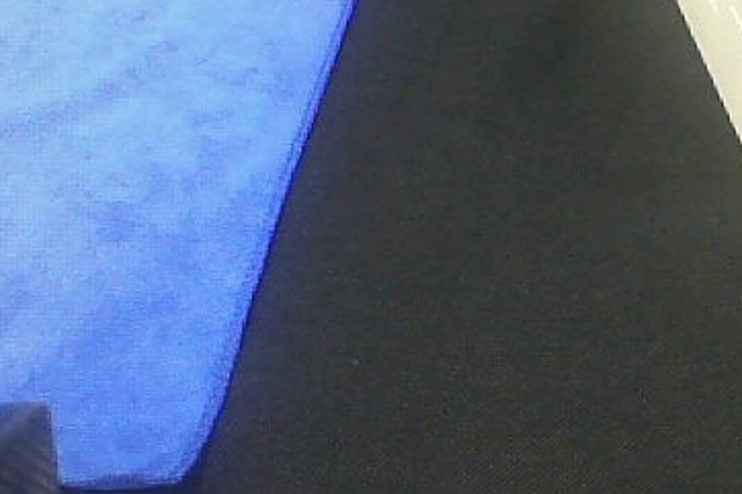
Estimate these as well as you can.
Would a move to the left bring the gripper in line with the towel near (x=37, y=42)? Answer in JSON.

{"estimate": true}

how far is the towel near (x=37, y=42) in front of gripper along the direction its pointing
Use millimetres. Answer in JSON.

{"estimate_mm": 399}

